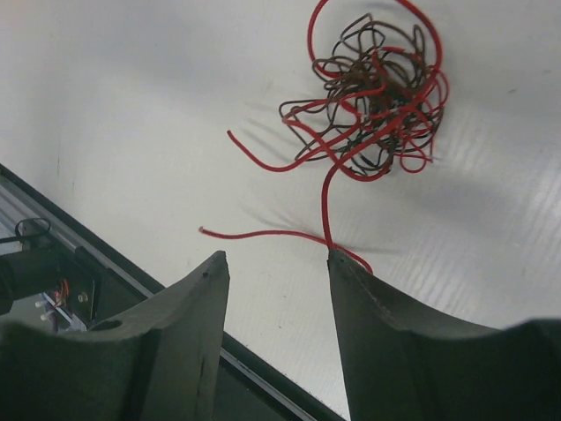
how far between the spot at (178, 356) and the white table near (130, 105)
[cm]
around 35.1 cm
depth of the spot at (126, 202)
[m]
around 0.390 m
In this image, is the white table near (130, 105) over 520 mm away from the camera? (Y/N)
N
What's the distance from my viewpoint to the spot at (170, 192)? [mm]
around 347 mm
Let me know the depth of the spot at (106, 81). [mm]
around 385 mm
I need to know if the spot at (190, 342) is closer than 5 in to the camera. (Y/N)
Y
